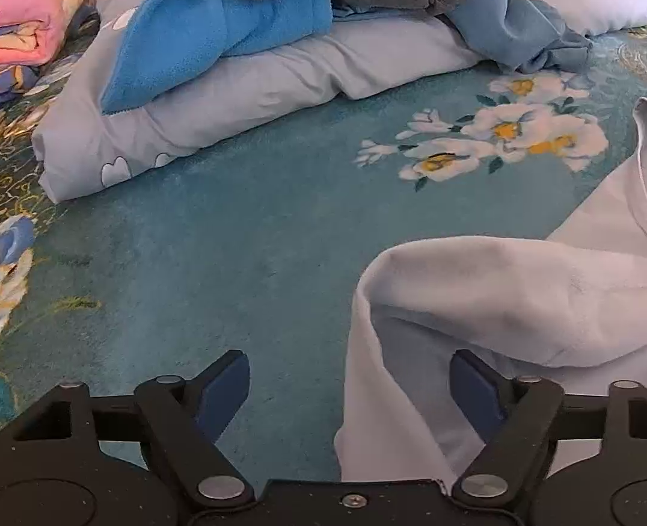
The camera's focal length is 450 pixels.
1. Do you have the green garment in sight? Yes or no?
no
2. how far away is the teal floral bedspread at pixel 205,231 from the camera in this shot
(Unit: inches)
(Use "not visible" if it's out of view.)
11.1
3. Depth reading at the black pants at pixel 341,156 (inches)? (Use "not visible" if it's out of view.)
not visible
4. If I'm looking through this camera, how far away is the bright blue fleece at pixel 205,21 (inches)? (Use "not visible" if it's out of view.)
10.7
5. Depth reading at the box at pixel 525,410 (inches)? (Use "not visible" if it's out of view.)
not visible
